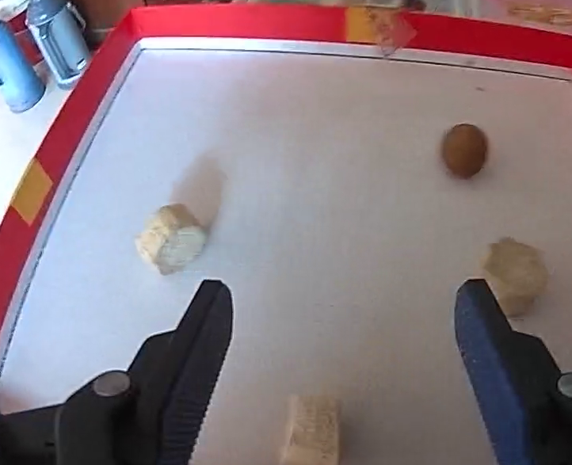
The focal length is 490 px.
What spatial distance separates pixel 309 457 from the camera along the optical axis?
0.428 feet

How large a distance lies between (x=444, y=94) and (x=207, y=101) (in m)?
0.118

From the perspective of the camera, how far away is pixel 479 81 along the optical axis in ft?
0.738

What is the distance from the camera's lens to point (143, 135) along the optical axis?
0.228 m

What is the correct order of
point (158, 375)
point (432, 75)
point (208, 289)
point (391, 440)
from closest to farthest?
point (158, 375)
point (208, 289)
point (391, 440)
point (432, 75)

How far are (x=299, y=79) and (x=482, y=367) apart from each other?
182 millimetres

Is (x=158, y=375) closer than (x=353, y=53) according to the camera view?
Yes

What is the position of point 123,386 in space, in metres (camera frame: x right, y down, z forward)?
(-0.029, 0.027, 0.080)

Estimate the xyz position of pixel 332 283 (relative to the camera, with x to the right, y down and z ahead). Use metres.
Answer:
(0.017, 0.019, 0.179)

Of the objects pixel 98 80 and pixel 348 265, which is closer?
pixel 348 265

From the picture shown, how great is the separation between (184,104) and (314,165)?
0.254 ft

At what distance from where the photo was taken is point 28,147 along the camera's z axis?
4.511ft

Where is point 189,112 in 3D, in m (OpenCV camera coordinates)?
(-0.048, -0.058, 0.233)

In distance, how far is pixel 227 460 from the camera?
0.149 metres

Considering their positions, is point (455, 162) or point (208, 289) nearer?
point (208, 289)

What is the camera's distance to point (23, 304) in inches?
7.35

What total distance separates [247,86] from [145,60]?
0.224ft

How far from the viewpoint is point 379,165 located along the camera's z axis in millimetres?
204

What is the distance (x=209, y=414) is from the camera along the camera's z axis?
6.23 inches

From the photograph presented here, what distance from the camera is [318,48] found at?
9.66 inches

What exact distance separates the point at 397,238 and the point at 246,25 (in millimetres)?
144

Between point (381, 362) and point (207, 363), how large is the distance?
0.260 feet

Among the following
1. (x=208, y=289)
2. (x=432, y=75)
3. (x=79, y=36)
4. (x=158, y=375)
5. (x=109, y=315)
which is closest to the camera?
(x=158, y=375)
